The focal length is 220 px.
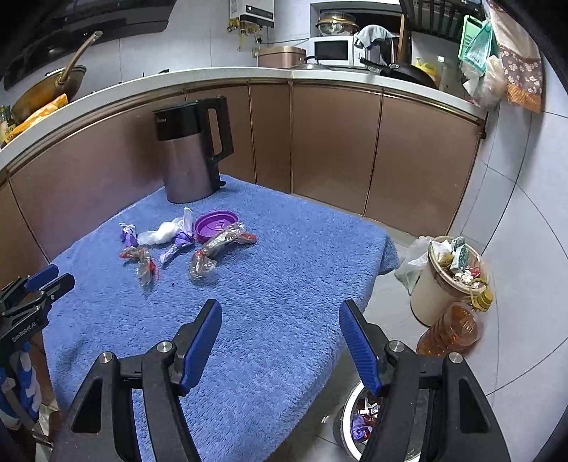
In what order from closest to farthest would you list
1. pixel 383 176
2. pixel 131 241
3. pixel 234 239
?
1. pixel 234 239
2. pixel 131 241
3. pixel 383 176

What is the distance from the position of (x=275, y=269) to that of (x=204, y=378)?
0.181m

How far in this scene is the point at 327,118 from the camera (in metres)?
0.878

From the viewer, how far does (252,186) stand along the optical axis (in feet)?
1.758

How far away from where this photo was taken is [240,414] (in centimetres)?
16.7

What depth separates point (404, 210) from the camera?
3.025 feet

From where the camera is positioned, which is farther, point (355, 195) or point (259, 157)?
point (355, 195)

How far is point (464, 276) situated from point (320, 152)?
0.854 meters

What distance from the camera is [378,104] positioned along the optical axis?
0.706 metres

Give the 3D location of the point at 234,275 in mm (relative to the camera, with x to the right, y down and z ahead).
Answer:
(-68, 41, 312)

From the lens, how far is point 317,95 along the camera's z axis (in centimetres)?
83.3

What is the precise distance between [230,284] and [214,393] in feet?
0.505

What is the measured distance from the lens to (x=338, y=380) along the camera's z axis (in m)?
0.582

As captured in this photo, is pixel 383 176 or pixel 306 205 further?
pixel 383 176

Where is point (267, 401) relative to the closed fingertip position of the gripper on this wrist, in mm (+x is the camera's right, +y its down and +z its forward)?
(-14, 117, 50)

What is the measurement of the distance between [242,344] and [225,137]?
408 mm

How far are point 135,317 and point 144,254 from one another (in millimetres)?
111

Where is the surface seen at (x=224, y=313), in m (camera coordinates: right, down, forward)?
(-0.071, 0.085, 0.263)

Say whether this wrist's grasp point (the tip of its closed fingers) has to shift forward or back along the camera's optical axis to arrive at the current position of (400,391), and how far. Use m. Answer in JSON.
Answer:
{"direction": "back", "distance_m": 0.080}

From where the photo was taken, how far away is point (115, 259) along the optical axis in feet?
1.118

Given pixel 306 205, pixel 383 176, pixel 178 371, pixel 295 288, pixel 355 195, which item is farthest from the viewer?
pixel 355 195

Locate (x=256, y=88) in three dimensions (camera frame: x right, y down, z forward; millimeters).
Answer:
(-98, -641, 709)

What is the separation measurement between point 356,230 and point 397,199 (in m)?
0.697

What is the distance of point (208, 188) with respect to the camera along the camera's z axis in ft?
1.625

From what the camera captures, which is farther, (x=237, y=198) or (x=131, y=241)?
(x=237, y=198)

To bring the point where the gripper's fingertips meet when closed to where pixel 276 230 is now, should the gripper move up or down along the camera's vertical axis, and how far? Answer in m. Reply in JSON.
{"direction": "up", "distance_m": 0.067}

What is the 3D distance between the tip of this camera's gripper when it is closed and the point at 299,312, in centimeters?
14.1
